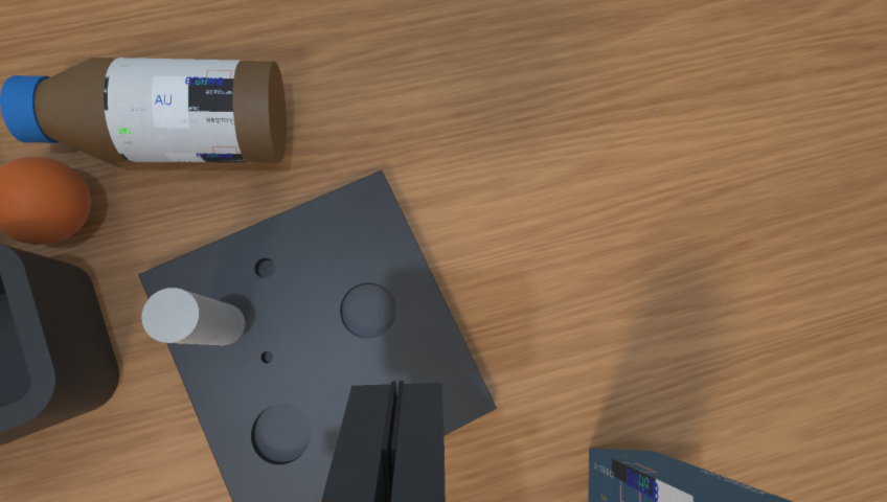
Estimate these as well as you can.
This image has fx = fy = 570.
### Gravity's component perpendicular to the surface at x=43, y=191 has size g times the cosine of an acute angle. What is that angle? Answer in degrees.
35°

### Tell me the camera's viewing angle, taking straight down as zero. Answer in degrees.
12°

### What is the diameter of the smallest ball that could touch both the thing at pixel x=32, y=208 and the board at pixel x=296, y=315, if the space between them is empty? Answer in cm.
3.3 centimetres

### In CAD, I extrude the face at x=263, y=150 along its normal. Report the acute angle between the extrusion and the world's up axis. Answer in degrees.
70°

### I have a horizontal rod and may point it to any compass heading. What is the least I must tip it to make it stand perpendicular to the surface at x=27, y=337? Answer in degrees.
90°

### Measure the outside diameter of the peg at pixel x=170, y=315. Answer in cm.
1.9 centimetres

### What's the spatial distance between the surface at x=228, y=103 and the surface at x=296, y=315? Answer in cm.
10.0 centimetres

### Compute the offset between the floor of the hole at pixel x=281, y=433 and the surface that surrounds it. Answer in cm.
0.7 centimetres

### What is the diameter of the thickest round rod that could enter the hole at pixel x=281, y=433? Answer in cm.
2.7 centimetres

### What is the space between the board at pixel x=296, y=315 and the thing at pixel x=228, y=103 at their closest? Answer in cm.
2.2 centimetres

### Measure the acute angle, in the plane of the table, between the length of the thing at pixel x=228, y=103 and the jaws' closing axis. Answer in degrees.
0°

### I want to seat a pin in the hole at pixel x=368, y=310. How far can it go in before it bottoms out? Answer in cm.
0.6 centimetres

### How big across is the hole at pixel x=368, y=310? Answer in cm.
2.7 centimetres

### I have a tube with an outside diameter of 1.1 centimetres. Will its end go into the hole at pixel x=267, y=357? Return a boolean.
false

